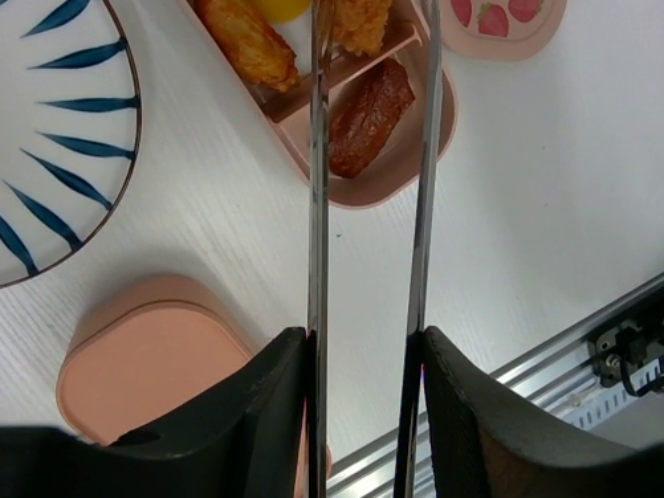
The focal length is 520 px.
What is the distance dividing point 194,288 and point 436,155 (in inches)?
6.75

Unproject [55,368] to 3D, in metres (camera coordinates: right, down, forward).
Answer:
(-0.173, 0.075, 0.327)

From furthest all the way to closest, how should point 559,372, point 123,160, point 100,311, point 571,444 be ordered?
point 559,372 > point 100,311 > point 123,160 > point 571,444

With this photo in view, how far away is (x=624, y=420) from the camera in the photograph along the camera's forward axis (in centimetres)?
52.2

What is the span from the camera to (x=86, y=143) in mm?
282

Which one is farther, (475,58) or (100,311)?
(475,58)

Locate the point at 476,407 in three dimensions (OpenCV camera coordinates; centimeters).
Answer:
(2.5, 2.7, 8.6)

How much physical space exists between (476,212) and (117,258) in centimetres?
24.6

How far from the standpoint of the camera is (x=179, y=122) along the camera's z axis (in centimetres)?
29.9

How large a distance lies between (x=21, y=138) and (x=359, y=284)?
220mm

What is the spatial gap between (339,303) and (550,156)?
0.631ft

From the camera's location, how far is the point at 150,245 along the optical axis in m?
0.32

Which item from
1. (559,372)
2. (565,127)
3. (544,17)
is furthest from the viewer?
(559,372)

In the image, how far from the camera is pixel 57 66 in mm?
267

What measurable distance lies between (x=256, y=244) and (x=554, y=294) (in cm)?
26.2

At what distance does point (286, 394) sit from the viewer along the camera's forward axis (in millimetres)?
107

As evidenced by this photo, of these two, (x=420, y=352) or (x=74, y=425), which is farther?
(x=74, y=425)

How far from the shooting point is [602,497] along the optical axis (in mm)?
39

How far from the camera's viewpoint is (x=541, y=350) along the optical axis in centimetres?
45.4

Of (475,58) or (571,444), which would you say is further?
(475,58)

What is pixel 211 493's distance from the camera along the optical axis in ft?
0.19

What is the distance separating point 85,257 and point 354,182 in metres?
0.17

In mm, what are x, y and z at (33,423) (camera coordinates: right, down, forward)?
(-194, 113, 339)
